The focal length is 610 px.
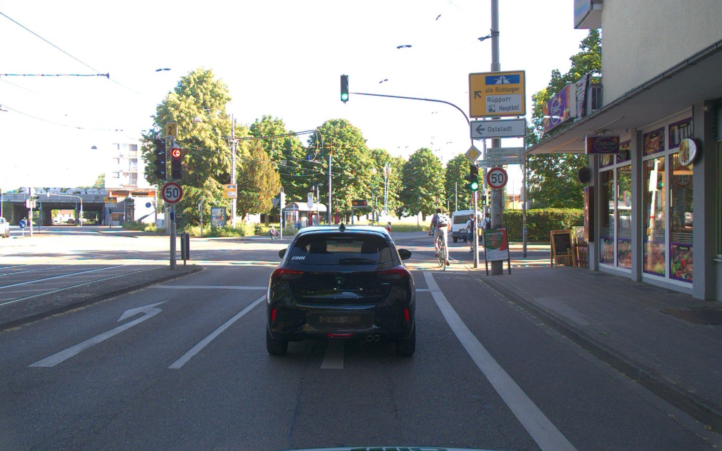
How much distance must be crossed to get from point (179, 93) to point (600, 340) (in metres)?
58.3

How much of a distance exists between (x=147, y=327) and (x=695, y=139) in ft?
30.2

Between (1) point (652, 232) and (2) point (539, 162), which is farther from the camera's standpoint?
(2) point (539, 162)

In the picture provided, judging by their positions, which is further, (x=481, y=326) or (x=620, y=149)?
(x=620, y=149)

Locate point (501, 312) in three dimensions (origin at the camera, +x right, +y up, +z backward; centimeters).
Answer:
(226, -145, -1017)

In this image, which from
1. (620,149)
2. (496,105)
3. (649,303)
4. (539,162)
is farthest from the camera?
(539,162)

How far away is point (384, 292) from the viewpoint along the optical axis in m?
6.43

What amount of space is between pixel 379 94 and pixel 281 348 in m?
14.6

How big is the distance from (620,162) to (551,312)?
656 centimetres

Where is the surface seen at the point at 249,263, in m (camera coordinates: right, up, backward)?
(-4.07, -1.36, -20.95)

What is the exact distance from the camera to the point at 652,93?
9.42 meters

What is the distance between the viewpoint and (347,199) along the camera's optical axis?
75.7 m

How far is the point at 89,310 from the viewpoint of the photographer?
10.1 metres

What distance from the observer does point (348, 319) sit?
637 cm

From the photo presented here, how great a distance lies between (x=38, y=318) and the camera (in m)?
8.88

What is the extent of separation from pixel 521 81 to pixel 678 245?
22.7 feet

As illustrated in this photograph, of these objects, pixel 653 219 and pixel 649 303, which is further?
pixel 653 219

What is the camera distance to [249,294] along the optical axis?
41.0 ft

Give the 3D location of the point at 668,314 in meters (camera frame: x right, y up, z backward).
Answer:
(4.27, -1.25, -8.60)

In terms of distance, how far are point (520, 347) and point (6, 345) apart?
6179 mm

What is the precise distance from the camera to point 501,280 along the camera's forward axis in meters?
14.4

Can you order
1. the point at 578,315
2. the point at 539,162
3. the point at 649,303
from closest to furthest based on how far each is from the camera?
the point at 578,315 < the point at 649,303 < the point at 539,162

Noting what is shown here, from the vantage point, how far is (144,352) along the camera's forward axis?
22.9 feet
